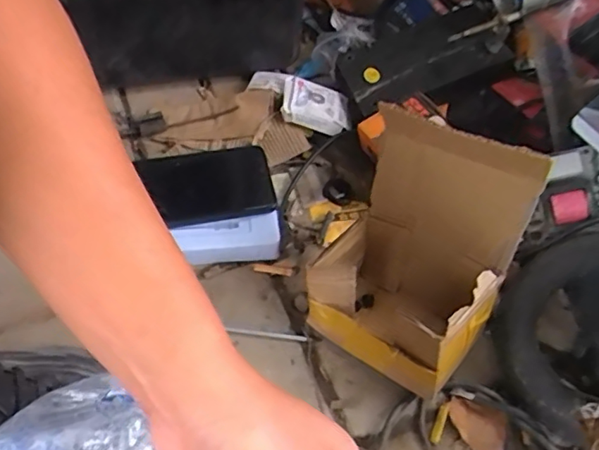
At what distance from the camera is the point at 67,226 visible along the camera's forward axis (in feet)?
0.801

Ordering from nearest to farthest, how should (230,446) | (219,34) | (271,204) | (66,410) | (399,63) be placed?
(230,446) → (66,410) → (271,204) → (219,34) → (399,63)

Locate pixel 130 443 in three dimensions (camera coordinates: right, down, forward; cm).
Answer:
(-10.9, 14.0, 35.3)

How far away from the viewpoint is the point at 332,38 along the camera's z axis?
2.326ft

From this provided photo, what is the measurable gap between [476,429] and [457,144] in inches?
9.50

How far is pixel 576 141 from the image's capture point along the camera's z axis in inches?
20.90

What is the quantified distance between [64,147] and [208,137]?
380 mm

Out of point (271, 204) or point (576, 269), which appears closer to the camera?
point (576, 269)

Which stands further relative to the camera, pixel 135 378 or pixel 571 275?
pixel 571 275

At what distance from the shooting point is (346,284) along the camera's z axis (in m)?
0.466

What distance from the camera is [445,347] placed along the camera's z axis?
1.359 ft

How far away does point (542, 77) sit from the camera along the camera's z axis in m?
0.650

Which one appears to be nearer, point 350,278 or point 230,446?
point 230,446

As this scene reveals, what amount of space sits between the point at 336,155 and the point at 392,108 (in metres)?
0.229

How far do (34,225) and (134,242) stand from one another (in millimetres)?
43

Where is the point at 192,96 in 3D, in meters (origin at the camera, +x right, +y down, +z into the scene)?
(-0.129, -0.153, 0.661)

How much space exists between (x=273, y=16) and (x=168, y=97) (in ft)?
0.506

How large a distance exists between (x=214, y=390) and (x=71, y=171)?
114 millimetres

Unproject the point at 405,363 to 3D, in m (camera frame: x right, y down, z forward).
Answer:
(0.085, 0.111, 0.441)

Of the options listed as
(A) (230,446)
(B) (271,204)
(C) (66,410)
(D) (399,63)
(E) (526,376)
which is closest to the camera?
(A) (230,446)

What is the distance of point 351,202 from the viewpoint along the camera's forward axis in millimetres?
589

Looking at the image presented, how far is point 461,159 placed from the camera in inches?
16.44

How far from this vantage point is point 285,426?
239mm
